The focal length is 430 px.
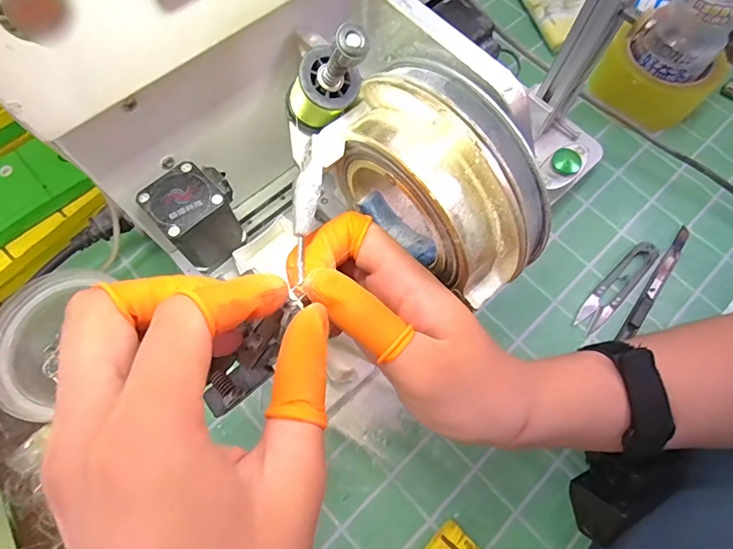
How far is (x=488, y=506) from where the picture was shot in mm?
303

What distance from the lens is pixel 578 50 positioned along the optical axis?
1.030ft

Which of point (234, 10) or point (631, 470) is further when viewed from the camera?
point (631, 470)

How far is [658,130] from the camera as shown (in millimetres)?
422

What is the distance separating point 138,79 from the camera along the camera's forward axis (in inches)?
7.20

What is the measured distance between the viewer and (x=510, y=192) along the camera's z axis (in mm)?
169

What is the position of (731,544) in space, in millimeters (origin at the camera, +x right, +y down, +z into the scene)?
(215, 159, 254)

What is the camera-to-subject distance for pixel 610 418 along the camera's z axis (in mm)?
222

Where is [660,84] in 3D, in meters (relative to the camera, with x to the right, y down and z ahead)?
(0.262, -0.169, 0.385)

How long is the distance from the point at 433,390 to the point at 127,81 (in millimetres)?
182

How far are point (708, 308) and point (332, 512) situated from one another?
343mm

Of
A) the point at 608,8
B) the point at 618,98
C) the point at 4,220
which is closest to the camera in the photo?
the point at 608,8

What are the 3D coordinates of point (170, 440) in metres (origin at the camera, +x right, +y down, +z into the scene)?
(-0.053, 0.045, 0.116)

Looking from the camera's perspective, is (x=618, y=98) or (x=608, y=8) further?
(x=618, y=98)

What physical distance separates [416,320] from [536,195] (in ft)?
0.242

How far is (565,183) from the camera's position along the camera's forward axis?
1.136 feet

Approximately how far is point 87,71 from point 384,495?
0.295 metres

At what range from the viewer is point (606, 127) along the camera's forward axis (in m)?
0.413

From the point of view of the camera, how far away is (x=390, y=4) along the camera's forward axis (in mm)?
184

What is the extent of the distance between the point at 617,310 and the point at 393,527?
0.807ft

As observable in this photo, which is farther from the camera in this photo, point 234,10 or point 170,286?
point 234,10

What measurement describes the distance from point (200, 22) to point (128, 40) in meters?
0.032

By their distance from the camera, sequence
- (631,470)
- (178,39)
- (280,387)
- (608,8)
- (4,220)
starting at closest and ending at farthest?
(280,387)
(178,39)
(631,470)
(608,8)
(4,220)
